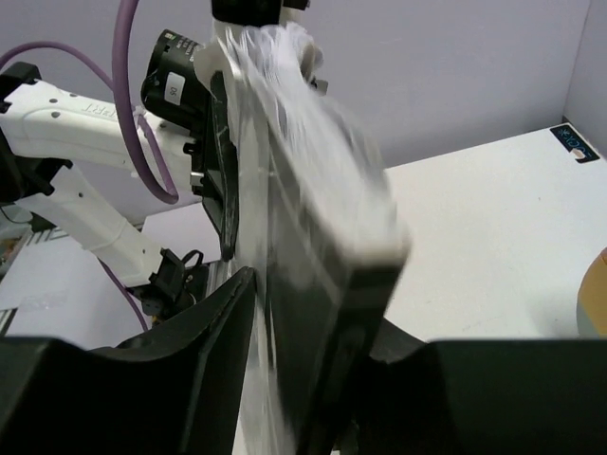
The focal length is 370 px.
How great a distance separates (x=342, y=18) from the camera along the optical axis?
1.999 ft

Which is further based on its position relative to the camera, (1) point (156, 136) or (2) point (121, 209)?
(2) point (121, 209)

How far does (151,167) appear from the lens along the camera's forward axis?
36.7 centimetres

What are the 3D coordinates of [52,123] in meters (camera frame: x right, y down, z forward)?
(-0.236, -0.103, 0.345)

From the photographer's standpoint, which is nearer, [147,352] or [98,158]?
[147,352]

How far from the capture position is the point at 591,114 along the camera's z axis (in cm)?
66.6

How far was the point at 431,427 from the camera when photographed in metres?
0.035

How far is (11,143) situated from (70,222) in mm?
125

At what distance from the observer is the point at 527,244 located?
57.6cm

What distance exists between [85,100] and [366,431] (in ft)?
1.341

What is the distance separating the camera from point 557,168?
654 mm

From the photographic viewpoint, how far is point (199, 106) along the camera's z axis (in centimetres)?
31.3

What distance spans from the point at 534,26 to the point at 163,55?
0.645 metres

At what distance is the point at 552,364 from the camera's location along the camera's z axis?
3.2 centimetres

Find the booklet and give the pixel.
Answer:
[323,247]

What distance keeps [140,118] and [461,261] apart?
0.497m

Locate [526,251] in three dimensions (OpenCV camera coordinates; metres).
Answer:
(0.344, 0.029, 0.569)

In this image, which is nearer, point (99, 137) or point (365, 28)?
point (99, 137)
